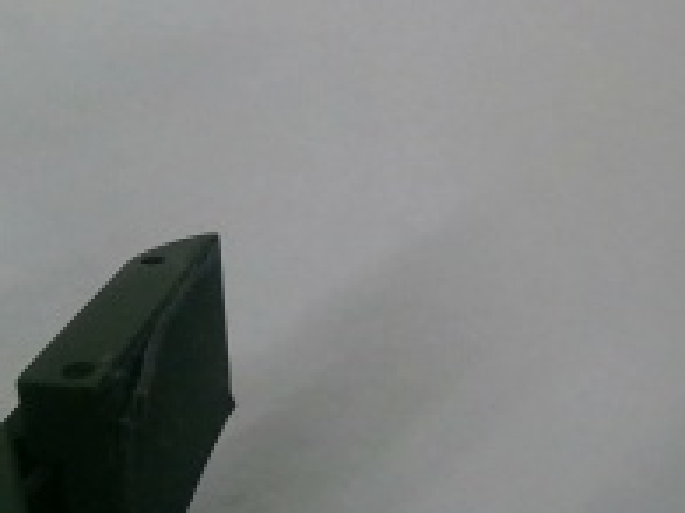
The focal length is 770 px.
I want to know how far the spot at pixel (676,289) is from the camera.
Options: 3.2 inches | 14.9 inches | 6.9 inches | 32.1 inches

6.9 inches

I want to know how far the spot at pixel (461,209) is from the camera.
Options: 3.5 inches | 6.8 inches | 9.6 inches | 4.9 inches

6.8 inches

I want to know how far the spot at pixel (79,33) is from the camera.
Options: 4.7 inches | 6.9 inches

6.9 inches

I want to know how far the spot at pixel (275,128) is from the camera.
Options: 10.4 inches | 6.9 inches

6.9 inches

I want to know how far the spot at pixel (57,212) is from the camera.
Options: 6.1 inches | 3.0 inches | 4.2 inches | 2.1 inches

6.1 inches

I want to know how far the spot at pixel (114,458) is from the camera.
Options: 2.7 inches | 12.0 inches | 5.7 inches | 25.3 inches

2.7 inches

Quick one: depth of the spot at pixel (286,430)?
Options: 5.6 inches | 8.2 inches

5.6 inches

